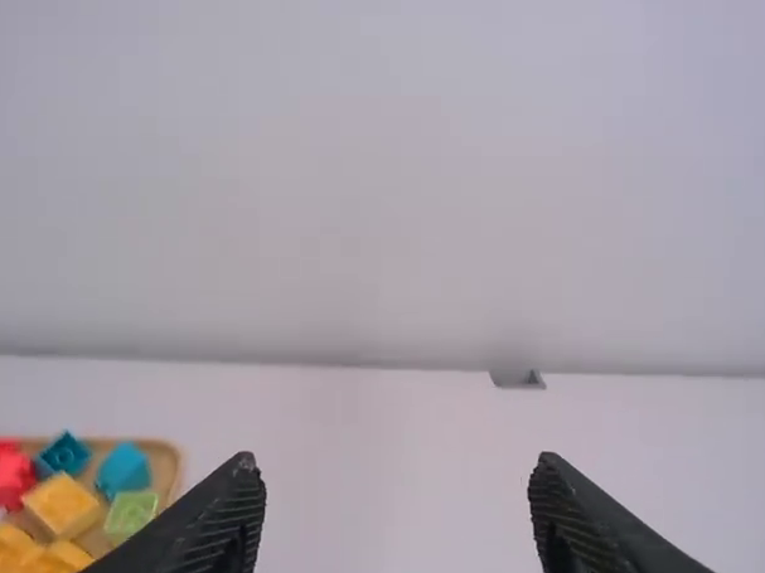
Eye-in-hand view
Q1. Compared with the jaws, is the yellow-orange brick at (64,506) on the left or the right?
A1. left

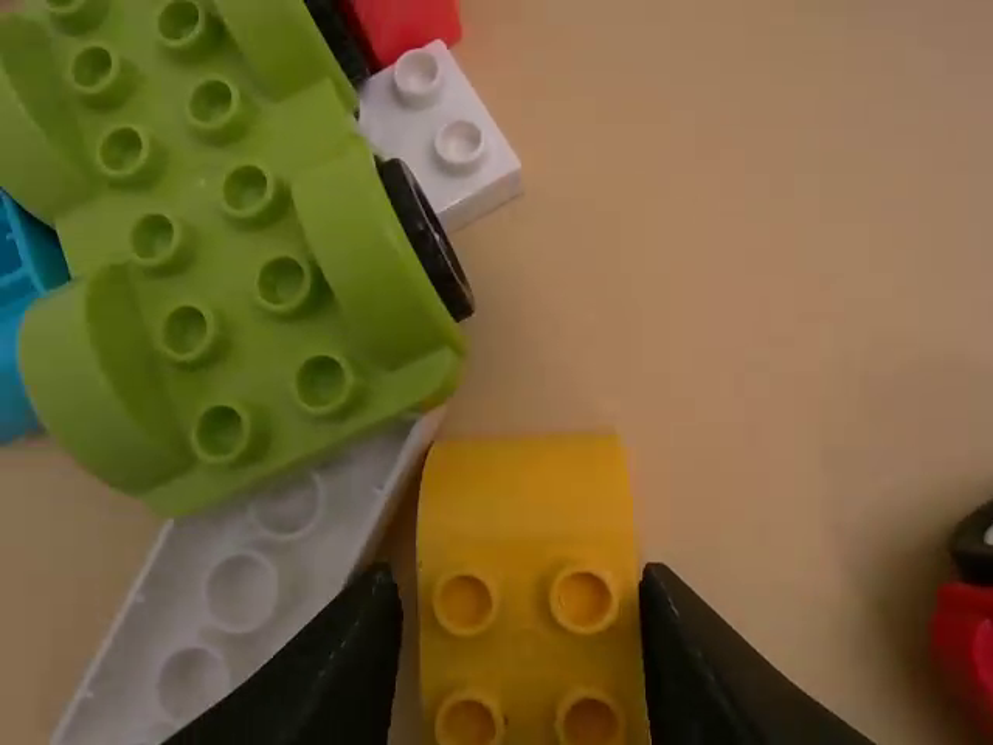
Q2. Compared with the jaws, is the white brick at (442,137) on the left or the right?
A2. left

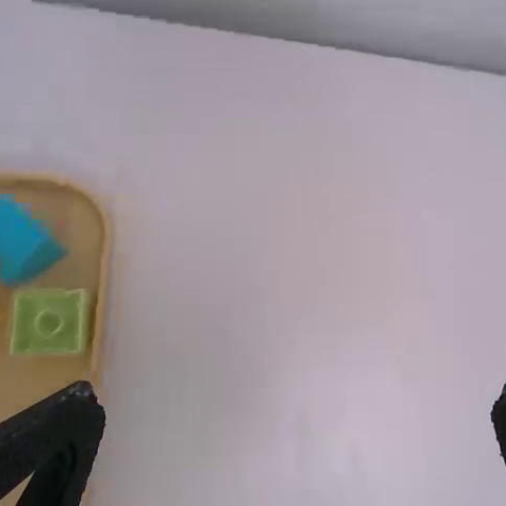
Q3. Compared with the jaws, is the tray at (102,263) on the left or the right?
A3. left

